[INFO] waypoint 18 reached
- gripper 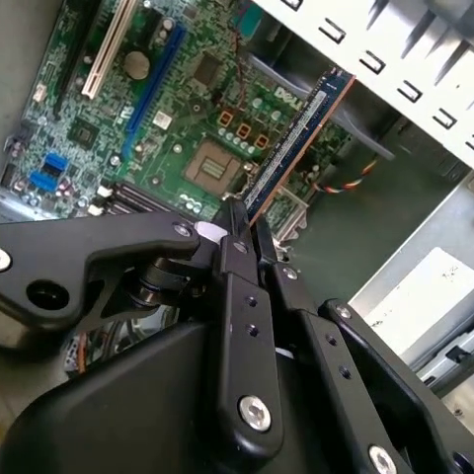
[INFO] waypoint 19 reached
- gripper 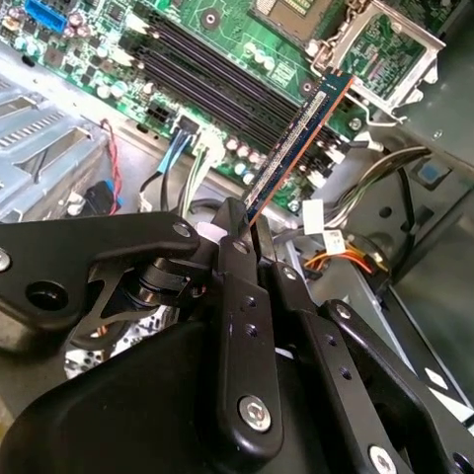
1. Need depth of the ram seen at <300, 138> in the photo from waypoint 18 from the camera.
13.4 centimeters
